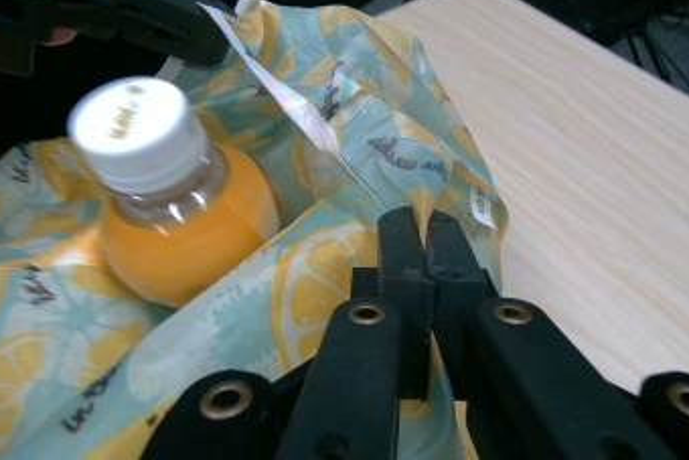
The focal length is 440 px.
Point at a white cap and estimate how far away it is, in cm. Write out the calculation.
Position in the image: (136, 130)
Opposite edges: (94, 166), (186, 100)
Size in the image = √((186 - 94)² + (166 - 100)²) = 113 px
Actual size ≈ 2.9 cm
Depth = focal length × actual size / size in the image = 440 × 2.9 / 113 = 11.3 cm
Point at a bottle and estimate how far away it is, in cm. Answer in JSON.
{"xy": [189, 215], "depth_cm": 13.0}
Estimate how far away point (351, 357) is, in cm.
6.1
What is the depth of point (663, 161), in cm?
32.1
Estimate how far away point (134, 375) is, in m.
0.10
